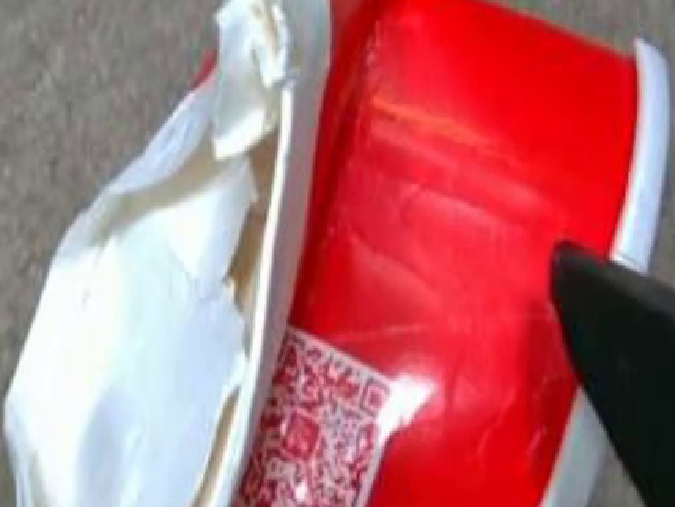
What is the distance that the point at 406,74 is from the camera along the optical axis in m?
0.15

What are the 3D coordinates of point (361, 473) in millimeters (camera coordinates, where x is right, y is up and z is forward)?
(4, -29, 136)

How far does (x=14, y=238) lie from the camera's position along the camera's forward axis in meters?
0.17

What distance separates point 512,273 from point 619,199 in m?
0.02

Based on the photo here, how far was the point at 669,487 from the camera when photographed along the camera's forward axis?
0.10m

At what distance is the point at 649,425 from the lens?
0.11 metres

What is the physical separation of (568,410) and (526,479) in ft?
0.04

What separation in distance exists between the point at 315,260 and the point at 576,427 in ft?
0.16

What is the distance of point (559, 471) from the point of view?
13.7 cm

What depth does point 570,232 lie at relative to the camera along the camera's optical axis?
14.6 cm

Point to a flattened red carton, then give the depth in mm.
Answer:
(389,383), 139 mm

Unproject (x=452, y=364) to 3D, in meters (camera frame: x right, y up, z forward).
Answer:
(0.020, -0.015, 0.141)

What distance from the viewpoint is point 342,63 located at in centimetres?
14.1

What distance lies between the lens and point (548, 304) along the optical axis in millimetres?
143

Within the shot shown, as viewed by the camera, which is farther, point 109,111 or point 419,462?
point 109,111
